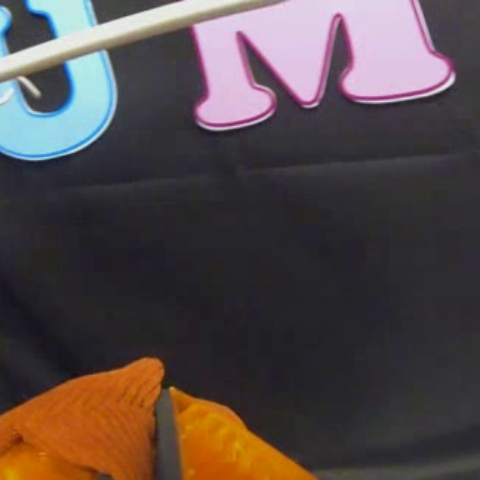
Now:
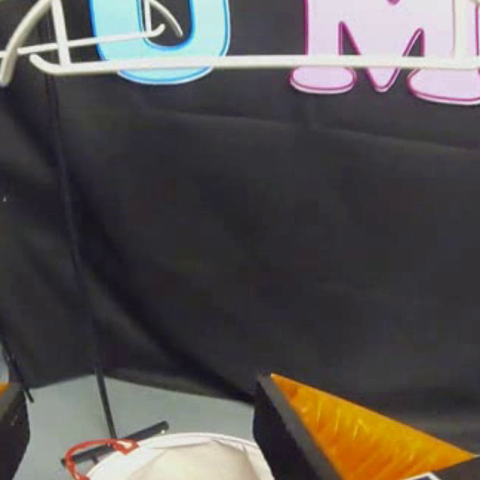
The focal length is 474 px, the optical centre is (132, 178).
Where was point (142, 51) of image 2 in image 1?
[25, 122]
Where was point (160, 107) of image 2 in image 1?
[64, 184]
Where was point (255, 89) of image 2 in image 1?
[160, 141]
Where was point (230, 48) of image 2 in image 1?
[118, 96]
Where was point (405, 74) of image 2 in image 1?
[335, 78]
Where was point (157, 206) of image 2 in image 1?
[95, 293]
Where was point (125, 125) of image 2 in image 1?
[32, 212]
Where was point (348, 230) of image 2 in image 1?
[322, 284]
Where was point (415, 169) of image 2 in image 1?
[384, 194]
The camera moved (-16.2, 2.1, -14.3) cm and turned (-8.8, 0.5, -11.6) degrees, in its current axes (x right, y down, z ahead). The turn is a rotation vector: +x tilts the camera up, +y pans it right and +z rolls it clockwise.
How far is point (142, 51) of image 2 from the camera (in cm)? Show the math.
Match in image 1: (25, 122)
Lens distortion: too large to triangulate
Depth by eye: about 87.8 cm
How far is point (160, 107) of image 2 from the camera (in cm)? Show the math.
Match in image 1: (64, 184)
Lens distortion: too large to triangulate
Depth by eye: about 91.1 cm
